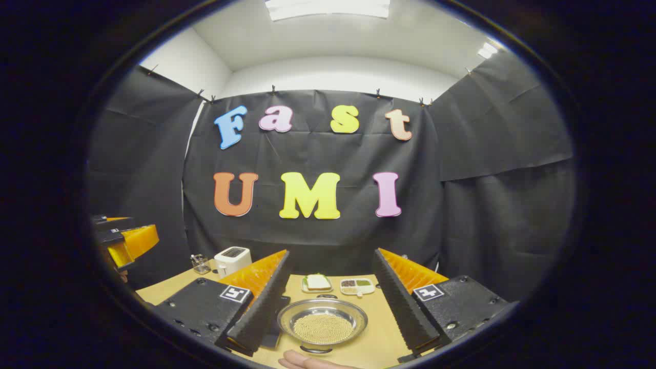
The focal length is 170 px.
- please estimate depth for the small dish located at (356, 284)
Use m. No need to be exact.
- 0.66 m
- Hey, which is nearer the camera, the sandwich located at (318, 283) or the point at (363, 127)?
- the sandwich located at (318, 283)
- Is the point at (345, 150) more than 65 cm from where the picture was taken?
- yes
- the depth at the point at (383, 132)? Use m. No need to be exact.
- 1.02 m
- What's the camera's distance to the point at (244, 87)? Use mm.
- 1489 mm
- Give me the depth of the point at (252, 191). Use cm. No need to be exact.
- 94 cm
